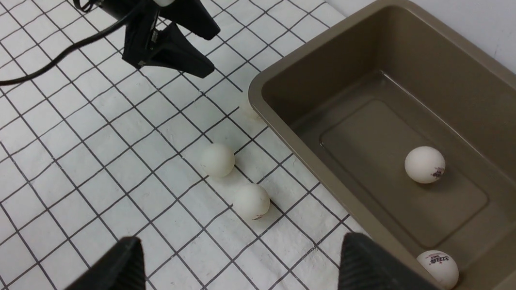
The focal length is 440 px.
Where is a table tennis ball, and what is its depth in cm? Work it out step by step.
Position in the image: (424, 161)
Opposite edges: (416, 181), (433, 148)
Size in pixels = √((433 - 416)² + (181 - 148)²) = 37 px
True size ≈ 4.0 cm
Depth = focal length · true size / size in pixels = 440 · 4.0 / 37 = 47.6 cm
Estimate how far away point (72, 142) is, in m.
0.560
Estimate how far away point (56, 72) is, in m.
0.620
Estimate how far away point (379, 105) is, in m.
0.549
